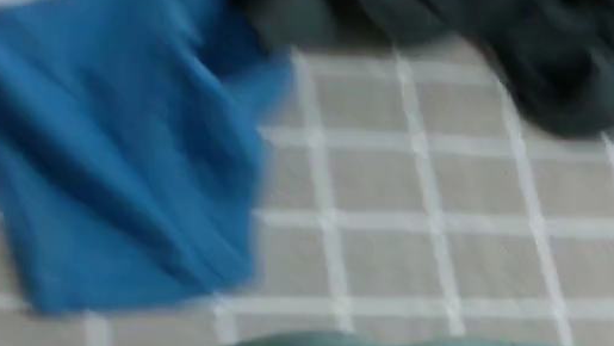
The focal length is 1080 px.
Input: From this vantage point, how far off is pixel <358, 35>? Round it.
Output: 50 cm
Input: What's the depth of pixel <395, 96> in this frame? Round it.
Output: 49 cm
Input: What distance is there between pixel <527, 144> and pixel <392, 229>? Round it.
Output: 8 cm
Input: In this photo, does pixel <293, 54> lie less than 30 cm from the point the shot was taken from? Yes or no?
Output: no
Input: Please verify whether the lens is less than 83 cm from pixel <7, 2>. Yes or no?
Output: yes
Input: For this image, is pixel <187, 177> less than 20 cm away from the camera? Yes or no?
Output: no
